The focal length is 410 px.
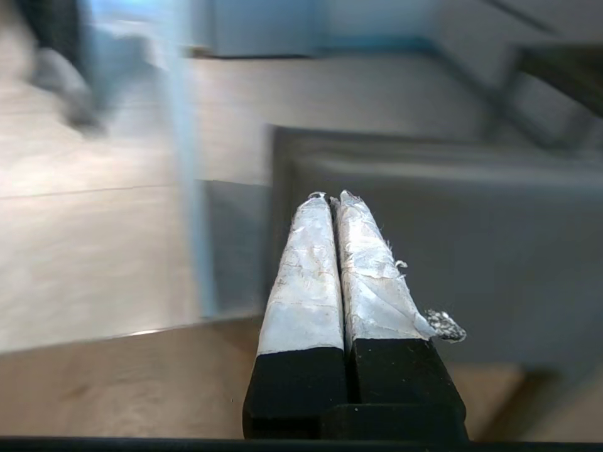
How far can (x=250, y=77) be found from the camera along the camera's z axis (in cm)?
219.8

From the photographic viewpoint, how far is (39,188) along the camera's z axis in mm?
1401

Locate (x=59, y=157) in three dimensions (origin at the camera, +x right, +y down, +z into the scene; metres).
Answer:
(-0.932, -0.265, 1.548)

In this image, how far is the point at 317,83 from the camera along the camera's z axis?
2.199 meters

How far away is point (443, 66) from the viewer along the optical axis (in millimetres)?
2515

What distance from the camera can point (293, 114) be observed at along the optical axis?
1935 mm

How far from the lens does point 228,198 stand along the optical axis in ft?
4.757

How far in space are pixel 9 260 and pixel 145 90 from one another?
114.1cm

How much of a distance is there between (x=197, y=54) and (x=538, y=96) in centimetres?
177.5

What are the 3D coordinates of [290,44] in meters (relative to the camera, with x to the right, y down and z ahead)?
(-0.065, -1.043, 2.349)

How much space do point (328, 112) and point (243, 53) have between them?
2.348 feet

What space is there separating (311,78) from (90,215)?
4.647 feet

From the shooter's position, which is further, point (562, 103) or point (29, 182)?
point (562, 103)

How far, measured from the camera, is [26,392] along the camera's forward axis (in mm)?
888

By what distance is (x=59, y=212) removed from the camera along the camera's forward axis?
4.330 ft

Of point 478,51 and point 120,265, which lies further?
point 478,51

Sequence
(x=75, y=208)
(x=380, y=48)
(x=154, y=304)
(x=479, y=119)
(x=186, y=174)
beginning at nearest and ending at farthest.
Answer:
(x=186, y=174)
(x=154, y=304)
(x=75, y=208)
(x=479, y=119)
(x=380, y=48)

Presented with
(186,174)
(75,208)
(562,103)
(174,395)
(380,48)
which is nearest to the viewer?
(186,174)

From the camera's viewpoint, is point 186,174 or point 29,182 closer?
point 186,174

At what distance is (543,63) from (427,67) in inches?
59.76

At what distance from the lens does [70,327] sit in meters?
1.018

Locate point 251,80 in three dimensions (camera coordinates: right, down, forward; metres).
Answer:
(-0.265, -0.768, 2.160)

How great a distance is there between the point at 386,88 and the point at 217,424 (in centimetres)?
189.8
